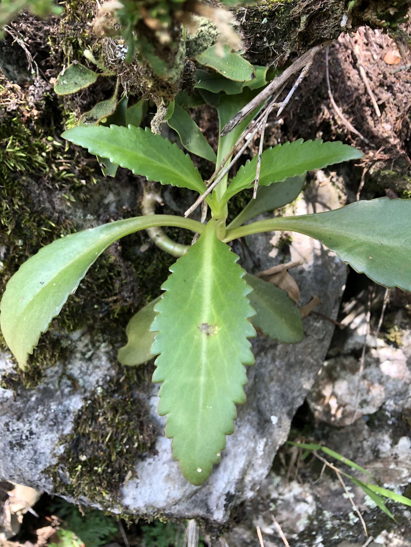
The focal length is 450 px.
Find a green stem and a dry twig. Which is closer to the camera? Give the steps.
Green stem: at (267, 226), depth: about 18.6 cm
Dry twig: at (336, 108), depth: about 21.8 cm
Depths: 18.6 < 21.8
Closer to the camera: green stem
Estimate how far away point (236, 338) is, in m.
0.155
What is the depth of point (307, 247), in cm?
23.1
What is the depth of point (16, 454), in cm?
19.5
